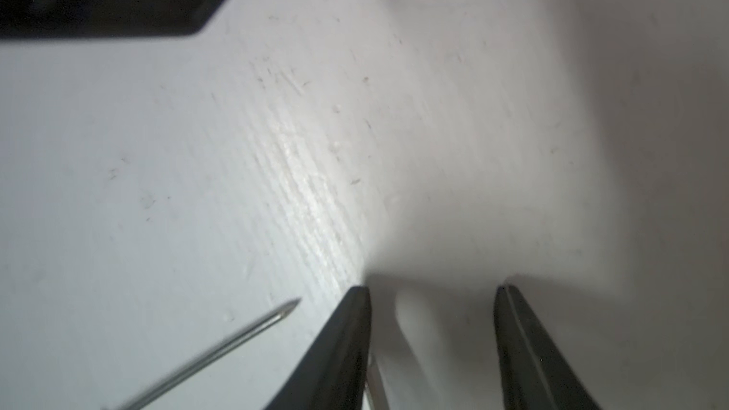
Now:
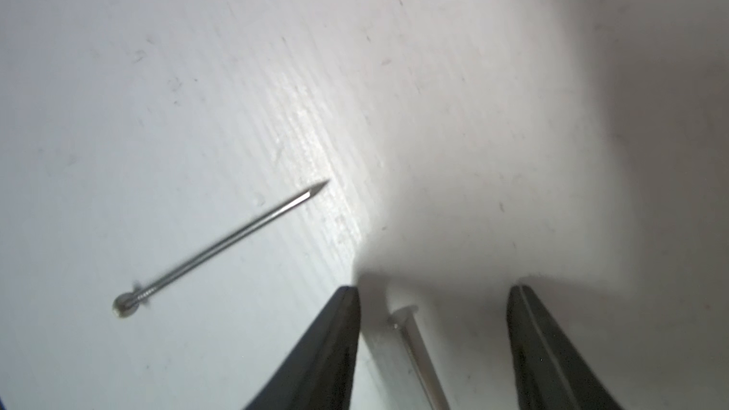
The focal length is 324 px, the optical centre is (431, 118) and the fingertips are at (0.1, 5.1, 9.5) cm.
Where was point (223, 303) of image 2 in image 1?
out of view
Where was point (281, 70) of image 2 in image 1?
[254, 189]
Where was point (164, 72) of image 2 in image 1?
[137, 190]
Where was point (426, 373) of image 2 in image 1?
out of view
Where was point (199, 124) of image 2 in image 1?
[169, 241]
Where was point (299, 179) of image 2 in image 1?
[270, 295]
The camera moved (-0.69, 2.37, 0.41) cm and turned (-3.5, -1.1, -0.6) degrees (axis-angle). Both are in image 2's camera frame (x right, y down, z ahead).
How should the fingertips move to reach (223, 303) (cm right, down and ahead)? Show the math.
Match in image 1: out of view, so can't triangulate
Depth ≈ 9.4 cm
Right of the camera ≈ -6.1 cm
Down from the camera ≈ 5.0 cm
Offset = (right, down, depth) - fingertips = (-6.1, 5.0, 9.4) - (0.1, 5.1, 9.5) = (-6.2, -0.1, -0.1) cm
Between the fingers? no
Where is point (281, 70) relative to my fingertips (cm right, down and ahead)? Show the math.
Match in image 1: (254, 189)
Lens distortion: small, but non-square pixels can throw off triangulation
Depth ≈ 8.6 cm
Right of the camera = (x - centre x) * depth / focal length = (281 - 431) * 8.6 / 324 = -4.0 cm
Down from the camera = (y - centre y) * depth / focal length = (70 - 118) * 8.6 / 324 = -1.3 cm
Offset = (right, down, depth) - fingertips = (-4.0, -1.3, 8.6) - (0.1, 5.1, 9.5) = (-4.1, -6.4, -0.9) cm
Between the fingers? no
